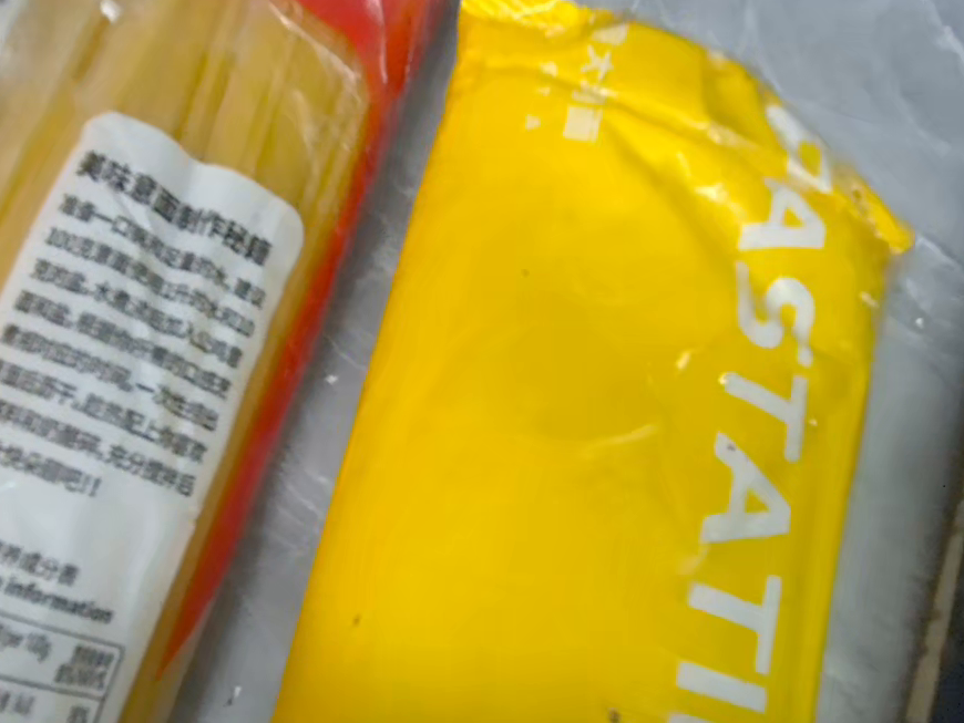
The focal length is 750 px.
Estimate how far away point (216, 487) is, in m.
0.11
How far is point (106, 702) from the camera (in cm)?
9.9
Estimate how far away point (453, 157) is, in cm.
11.7
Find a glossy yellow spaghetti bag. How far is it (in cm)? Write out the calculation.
Pixel: (545, 544)
Edges: (316, 554), (824, 646)
Apparent span = √((824 − 316)² + (646 − 554)²) = 516 px
True span ≈ 7.6 cm
Depth = focal length × true span / apparent span = 750 × 7.6 / 516 = 11.0 cm
